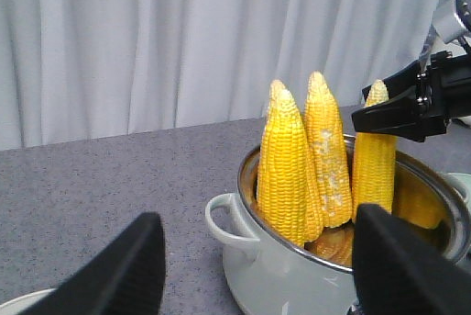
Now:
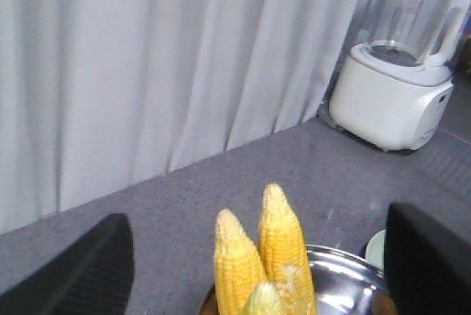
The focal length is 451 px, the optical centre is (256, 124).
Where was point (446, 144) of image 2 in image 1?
out of view
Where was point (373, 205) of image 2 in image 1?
[446, 163]
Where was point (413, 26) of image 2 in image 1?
out of view
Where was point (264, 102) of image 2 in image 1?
[350, 72]
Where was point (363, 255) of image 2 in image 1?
hidden
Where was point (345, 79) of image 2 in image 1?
hidden
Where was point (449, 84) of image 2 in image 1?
out of view
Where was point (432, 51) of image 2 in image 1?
out of view
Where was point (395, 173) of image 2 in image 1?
out of view
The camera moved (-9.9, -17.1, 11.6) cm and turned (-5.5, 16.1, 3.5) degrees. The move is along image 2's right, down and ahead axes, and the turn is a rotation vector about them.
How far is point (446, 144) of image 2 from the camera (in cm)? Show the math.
Match in image 1: out of view, so can't triangulate
Depth ≈ 104.5 cm
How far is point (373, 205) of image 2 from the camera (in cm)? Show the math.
Match in image 1: (446, 163)
Lens distortion: small
Without the rotation = (446, 163) rotated by (5.5, -16.1, -3.5) degrees = (310, 111)
Shift in y = 111 − 205 = -94 px
Pixels from centre = 111 − 124 = -13 px
Depth = (focal length × move down − pixels from centre × move ahead) ÷ shift = (451 × (-17.1) − (-13) × 11.6) ÷ (-94) = (-7712.1 − (-150.8)) ÷ (-94) = -7561.3 ÷ (-94) = 80.4 cm
